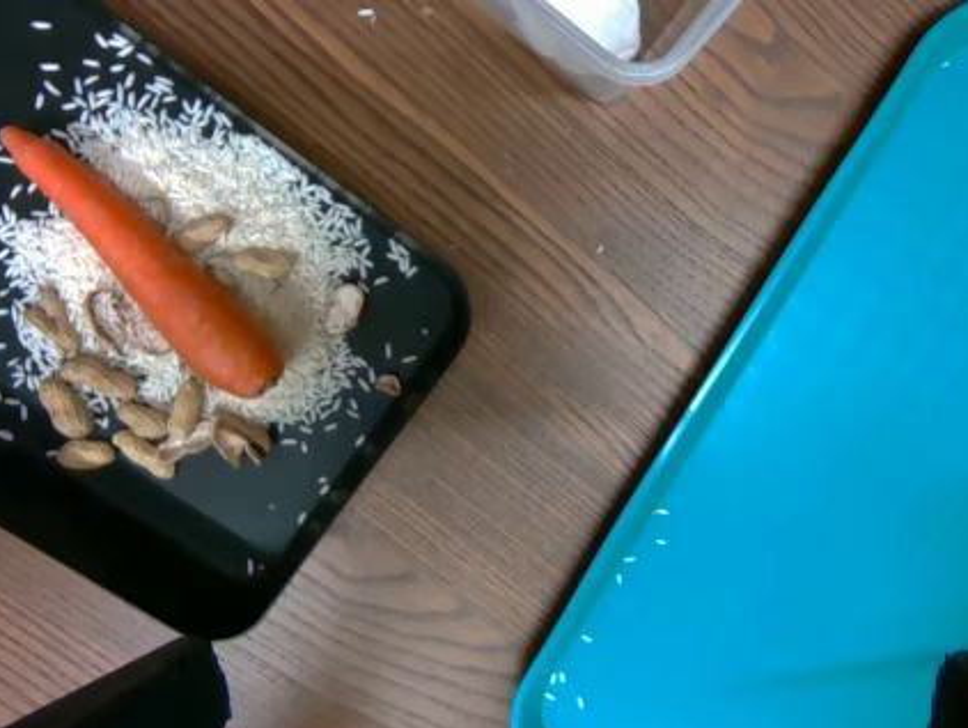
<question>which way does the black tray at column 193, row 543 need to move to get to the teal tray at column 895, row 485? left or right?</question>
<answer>right</answer>
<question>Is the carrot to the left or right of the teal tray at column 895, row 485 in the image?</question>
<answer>left</answer>
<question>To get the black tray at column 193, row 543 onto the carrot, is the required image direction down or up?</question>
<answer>up</answer>
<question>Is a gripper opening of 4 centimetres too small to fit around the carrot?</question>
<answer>nope</answer>
